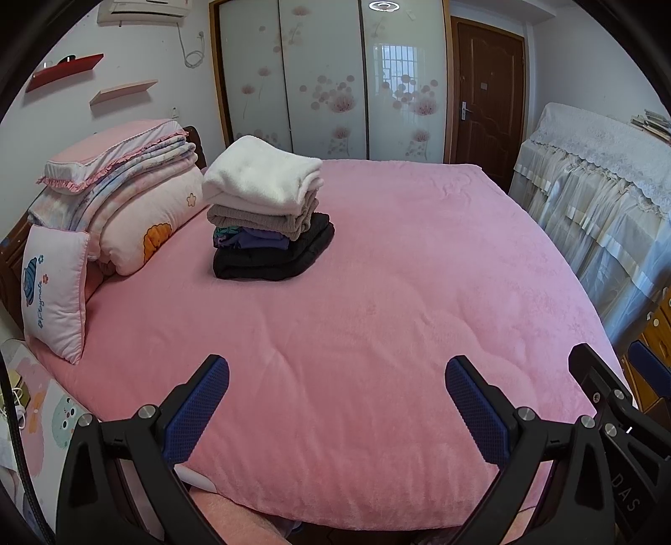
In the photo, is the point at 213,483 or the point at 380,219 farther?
the point at 380,219

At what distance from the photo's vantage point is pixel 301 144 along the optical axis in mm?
2305

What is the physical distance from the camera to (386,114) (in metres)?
1.94

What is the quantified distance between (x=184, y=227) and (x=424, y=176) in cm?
129.1

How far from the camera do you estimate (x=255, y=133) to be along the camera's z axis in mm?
2296

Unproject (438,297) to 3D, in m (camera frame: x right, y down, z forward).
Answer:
(0.268, 0.032, 0.619)

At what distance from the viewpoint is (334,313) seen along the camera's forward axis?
0.59 meters

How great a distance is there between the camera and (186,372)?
0.48 metres

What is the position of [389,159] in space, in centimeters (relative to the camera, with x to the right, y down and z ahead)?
(53.8, -119.2, 222.2)

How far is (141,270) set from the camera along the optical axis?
808mm

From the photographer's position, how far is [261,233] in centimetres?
69.9

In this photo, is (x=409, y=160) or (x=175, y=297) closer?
(x=175, y=297)

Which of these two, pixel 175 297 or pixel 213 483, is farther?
pixel 175 297

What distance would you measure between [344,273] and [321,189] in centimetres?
70.8

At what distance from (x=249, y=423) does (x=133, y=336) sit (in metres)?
0.46

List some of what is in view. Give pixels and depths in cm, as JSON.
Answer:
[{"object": "brown door", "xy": [489, 97], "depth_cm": 192.8}, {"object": "pink bed", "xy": [378, 315], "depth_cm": 58.4}]

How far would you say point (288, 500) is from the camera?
29.2cm

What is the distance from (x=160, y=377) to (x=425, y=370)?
0.57m
